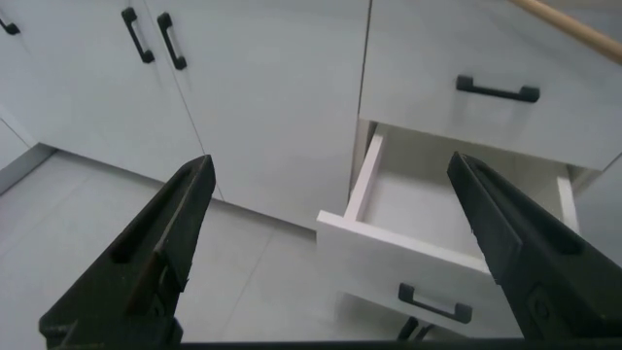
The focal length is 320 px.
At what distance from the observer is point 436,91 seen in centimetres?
46.9

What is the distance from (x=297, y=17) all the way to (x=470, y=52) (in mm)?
238

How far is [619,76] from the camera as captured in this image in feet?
1.226

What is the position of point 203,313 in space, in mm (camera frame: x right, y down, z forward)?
(-273, 369, 867)

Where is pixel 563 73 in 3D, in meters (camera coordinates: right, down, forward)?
(0.317, -0.126, 0.392)

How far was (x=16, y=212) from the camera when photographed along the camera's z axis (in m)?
1.078

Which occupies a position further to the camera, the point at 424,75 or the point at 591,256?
the point at 424,75

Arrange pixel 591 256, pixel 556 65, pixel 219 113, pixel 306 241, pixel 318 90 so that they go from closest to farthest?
pixel 591 256 < pixel 556 65 < pixel 318 90 < pixel 219 113 < pixel 306 241

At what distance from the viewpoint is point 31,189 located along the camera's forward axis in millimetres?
1131

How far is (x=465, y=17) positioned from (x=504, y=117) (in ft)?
0.529

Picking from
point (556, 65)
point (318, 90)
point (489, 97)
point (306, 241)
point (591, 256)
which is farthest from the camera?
point (306, 241)

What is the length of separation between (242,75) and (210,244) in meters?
0.590

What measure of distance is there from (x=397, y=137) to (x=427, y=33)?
0.362 meters

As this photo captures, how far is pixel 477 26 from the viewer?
38.7cm

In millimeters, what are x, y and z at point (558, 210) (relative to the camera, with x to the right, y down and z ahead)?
(374, 51, 470)

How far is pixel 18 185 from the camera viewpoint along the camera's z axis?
1.142m

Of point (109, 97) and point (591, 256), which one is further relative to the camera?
point (109, 97)

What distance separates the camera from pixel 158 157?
91.0cm

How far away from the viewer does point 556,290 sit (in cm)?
7.4

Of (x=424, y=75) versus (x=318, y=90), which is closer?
(x=424, y=75)

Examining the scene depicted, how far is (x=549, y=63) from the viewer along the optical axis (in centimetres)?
38.9

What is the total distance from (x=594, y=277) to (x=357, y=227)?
0.353 metres

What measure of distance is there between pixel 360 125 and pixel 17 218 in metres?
1.168
